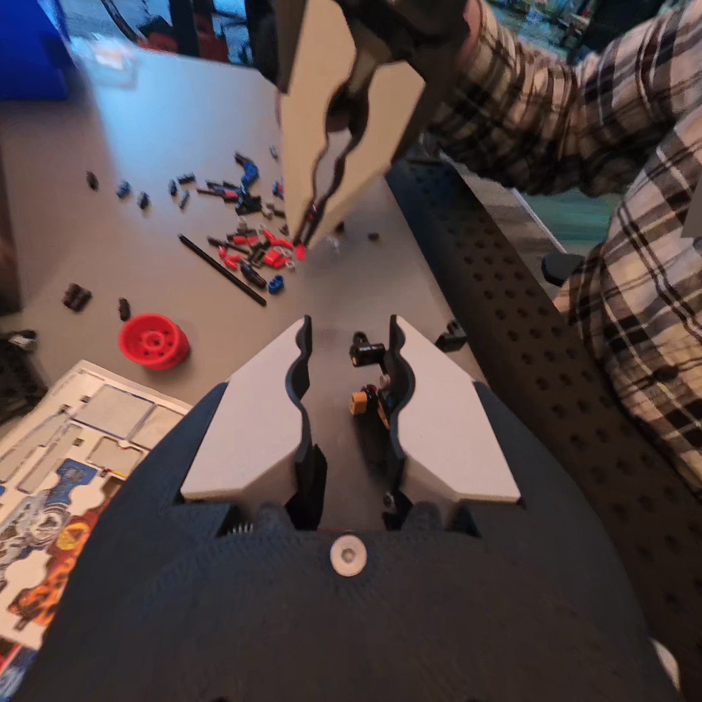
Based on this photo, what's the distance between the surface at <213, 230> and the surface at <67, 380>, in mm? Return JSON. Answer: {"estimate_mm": 157}
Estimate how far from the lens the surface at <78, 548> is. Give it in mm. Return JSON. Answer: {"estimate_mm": 135}
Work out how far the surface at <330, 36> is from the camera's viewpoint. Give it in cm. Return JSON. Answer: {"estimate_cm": 13.3}
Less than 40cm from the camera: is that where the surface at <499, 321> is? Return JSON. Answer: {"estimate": true}
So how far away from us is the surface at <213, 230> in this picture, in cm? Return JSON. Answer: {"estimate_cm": 25.7}
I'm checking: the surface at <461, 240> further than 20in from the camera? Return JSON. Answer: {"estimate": false}
